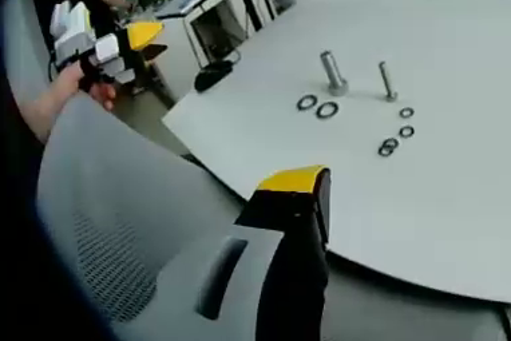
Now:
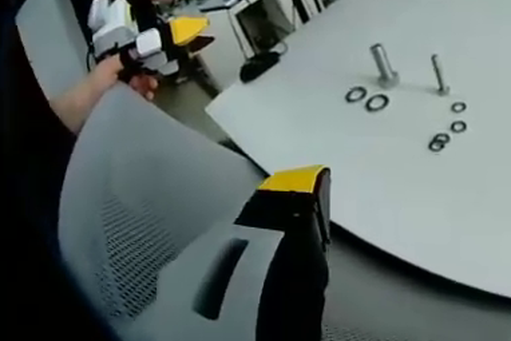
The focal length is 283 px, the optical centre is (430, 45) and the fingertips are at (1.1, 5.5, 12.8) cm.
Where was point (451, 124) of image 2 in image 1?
[399, 129]
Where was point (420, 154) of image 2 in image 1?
[370, 160]
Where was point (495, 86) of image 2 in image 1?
[443, 91]
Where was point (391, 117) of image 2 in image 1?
[341, 123]
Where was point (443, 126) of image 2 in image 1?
[391, 131]
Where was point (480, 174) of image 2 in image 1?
[430, 178]
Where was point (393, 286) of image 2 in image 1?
[352, 290]
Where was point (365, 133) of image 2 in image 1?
[317, 140]
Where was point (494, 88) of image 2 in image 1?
[441, 94]
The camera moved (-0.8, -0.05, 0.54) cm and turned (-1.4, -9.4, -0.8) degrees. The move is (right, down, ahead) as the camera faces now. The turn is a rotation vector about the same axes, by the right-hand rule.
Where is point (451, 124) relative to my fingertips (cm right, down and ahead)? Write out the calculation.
In image 1: (399, 129)
Lens distortion: small
Corrected for the turn = (399, 129) rotated by (1.4, 9.4, 0.8) degrees = (445, 121)
Disparity in x = 445 - 451 = -6 px, too small to triangulate
Depth by eye ~ 33.7 cm
Right of the camera ~ 2.5 cm
Down from the camera ~ 9.7 cm
Offset = (right, down, depth) - fingertips = (2.5, 9.7, 33.7) - (1.1, 5.5, 12.8) = (1.4, 4.2, 20.9) cm
Is that point where the fingertips would close? no
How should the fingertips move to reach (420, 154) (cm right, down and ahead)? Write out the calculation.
In image 1: (370, 160)
Lens distortion: small
Corrected for the turn = (370, 160) rotated by (1.4, 9.4, 0.8) degrees = (416, 149)
Disparity in y = 149 - 154 = -5 px, too small to triangulate
Depth by eye ~ 30.7 cm
Right of the camera ~ -1.2 cm
Down from the camera ~ 12.5 cm
Offset = (right, down, depth) - fingertips = (-1.2, 12.5, 30.7) - (1.1, 5.5, 12.8) = (-2.3, 7.0, 17.9) cm
Is that point where the fingertips would close? no
